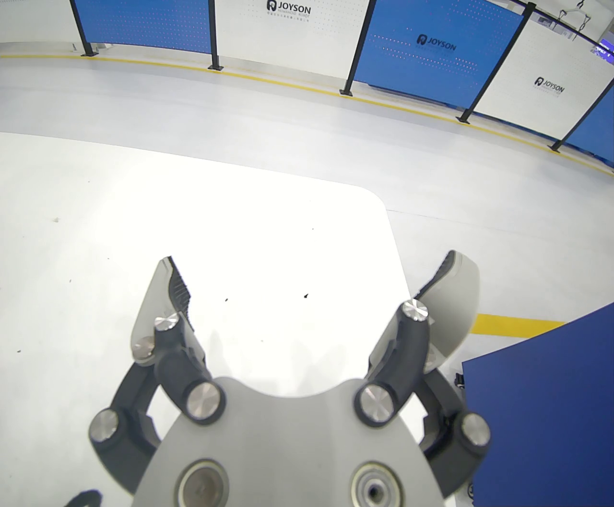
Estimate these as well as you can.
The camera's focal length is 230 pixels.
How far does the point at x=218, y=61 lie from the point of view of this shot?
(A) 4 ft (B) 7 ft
(B)
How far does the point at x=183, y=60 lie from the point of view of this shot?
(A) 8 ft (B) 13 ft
(A)
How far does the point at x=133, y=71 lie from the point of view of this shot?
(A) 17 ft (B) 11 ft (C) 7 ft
(C)
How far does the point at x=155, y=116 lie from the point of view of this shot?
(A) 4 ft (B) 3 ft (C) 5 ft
(C)
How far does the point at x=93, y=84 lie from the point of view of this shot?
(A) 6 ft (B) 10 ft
(A)
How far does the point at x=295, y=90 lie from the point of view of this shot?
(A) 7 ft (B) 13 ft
(A)
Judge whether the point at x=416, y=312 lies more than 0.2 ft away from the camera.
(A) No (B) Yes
(B)
